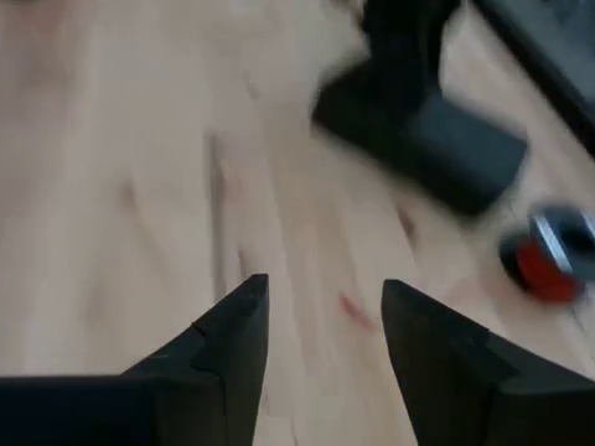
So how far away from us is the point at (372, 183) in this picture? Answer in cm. 30.2 cm
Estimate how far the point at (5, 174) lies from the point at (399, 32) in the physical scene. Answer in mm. 276 mm
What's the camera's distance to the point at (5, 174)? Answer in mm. 241 mm
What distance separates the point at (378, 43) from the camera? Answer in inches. 11.7 in
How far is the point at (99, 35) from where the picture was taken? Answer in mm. 339 mm
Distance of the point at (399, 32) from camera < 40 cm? Yes
